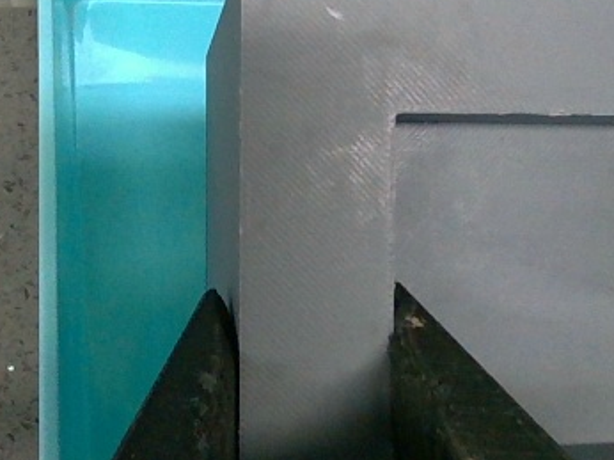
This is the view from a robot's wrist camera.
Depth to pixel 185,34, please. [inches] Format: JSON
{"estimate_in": 12.0}
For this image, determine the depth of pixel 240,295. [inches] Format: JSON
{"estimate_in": 3.3}
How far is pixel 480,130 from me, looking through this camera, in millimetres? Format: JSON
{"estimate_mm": 105}
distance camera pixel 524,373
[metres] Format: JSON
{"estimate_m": 0.109}
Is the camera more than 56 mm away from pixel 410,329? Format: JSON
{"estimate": true}
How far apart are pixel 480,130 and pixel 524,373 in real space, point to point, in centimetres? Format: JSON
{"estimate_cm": 3.6}
